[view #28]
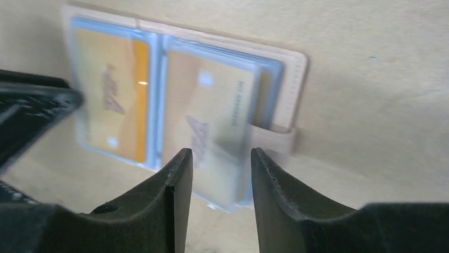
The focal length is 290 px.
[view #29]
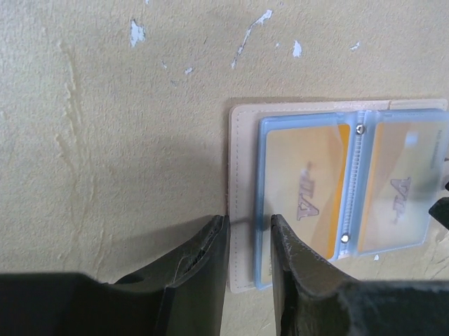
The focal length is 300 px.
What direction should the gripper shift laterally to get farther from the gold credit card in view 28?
right
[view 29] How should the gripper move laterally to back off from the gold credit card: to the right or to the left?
left
